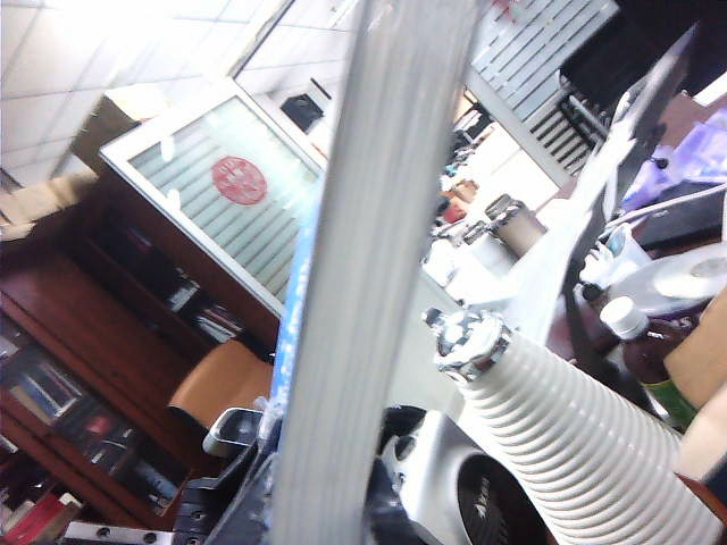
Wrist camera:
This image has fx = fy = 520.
**Which is further off, the point at 247,157 or the point at 358,424?**
the point at 247,157

**Which is further off, the point at 286,149 or the point at 493,470?**
the point at 286,149

**Which is further off, the point at 590,74 or the point at 161,256?**
the point at 161,256

**What's the distance to the point at 242,52 from the camera position? Give it in cm. Write numbers in words.**
two hundred sixty-eight centimetres

